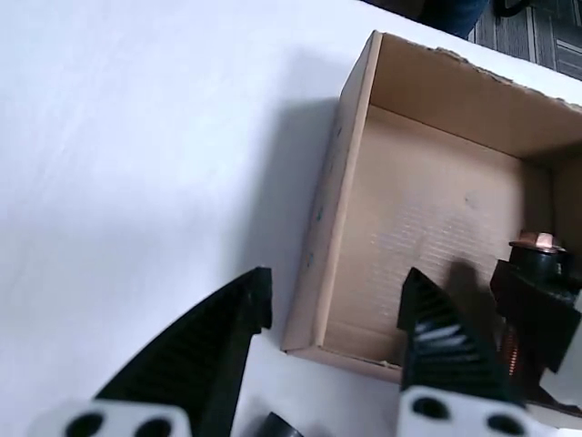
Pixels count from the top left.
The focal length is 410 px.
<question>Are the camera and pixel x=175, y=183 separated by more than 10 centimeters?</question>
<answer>yes</answer>
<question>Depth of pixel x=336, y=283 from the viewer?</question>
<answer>roughly 22.1 centimeters</answer>
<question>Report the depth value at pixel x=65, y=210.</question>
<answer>roughly 20.2 centimeters</answer>
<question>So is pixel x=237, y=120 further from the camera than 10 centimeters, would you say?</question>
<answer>yes</answer>
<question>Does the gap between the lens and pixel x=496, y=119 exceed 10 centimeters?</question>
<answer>yes</answer>
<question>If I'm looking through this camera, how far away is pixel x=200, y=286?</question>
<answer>roughly 20.4 centimeters</answer>
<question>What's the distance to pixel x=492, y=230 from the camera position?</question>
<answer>roughly 25.7 centimeters</answer>
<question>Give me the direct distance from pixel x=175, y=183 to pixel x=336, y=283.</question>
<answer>roughly 10.1 centimeters</answer>
